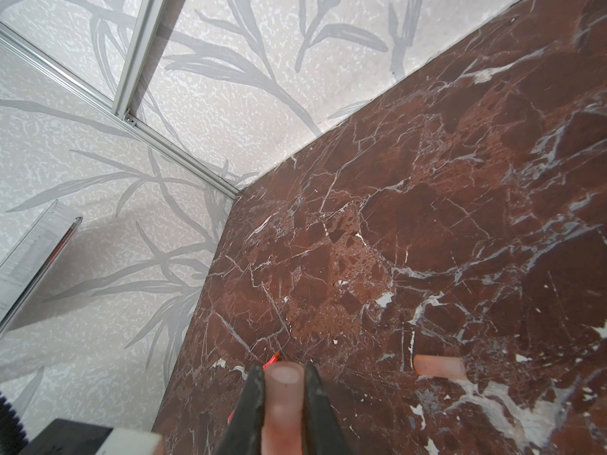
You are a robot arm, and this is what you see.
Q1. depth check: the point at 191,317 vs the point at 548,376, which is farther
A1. point at 191,317

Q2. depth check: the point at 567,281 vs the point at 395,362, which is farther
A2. point at 395,362

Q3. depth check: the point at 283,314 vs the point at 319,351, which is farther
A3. point at 283,314

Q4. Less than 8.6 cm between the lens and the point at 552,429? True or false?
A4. False

